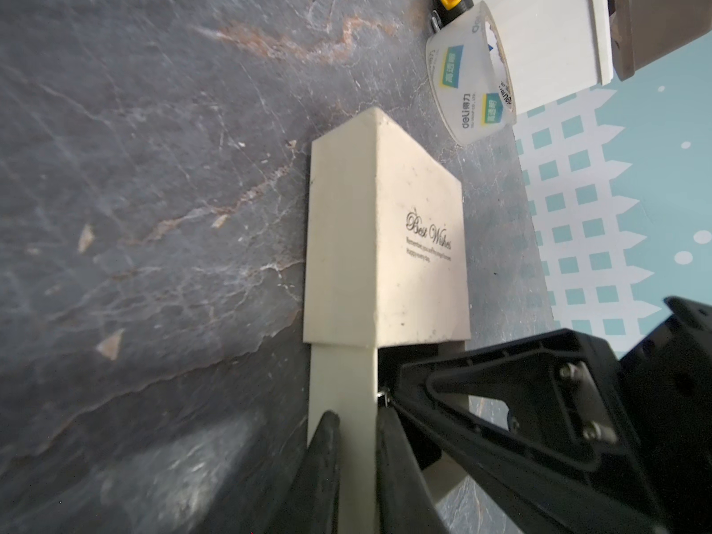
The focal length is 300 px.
With respect to the fingers, the beige jewelry box at (414, 222) is located on the right.
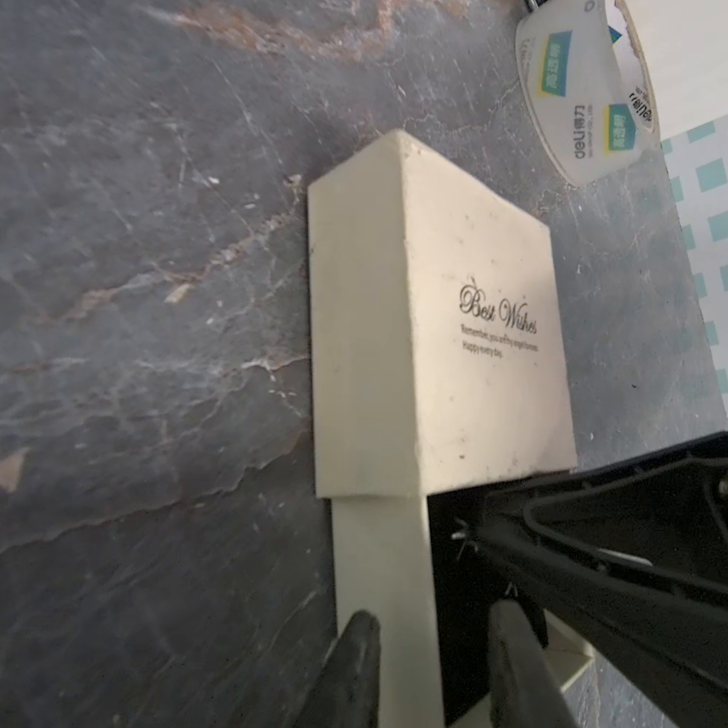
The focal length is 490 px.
With respect to the fingers, the tape roll at (581, 80) is located on the right.
